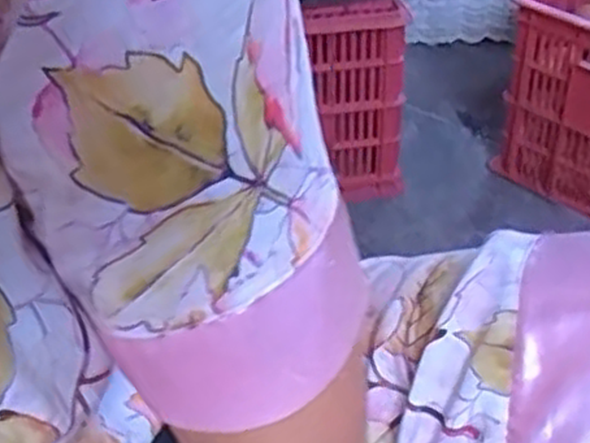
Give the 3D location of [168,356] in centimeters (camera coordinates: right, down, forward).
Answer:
(-3.7, 4.0, 24.8)

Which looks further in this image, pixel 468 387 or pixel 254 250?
pixel 468 387

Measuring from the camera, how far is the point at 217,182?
22.3 cm

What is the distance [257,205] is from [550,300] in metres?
0.157

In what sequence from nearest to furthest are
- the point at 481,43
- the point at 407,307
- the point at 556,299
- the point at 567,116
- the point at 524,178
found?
the point at 556,299 < the point at 407,307 < the point at 567,116 < the point at 524,178 < the point at 481,43

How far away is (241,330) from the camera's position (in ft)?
0.800

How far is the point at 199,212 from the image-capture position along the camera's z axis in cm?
22.5

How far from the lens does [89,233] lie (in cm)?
22.2

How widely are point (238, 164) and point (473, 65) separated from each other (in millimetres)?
1329

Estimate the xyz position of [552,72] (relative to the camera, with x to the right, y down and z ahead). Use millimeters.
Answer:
(328, -190, 1040)

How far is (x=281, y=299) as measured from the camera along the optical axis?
0.247 meters

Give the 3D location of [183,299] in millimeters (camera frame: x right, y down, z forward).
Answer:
(-31, 22, 235)

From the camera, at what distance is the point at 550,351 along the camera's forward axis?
1.059ft

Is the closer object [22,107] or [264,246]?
[22,107]

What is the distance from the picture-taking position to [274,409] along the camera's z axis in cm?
25.9

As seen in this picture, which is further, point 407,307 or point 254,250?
point 407,307

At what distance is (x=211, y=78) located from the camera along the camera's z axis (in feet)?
0.686

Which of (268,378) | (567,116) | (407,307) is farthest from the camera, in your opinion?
(567,116)

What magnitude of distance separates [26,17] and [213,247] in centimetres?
7.7

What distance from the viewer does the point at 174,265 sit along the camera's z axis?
0.751ft

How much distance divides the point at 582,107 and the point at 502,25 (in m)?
0.449

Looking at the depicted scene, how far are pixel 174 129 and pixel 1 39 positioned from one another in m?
0.044

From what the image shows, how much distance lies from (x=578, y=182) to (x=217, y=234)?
950mm
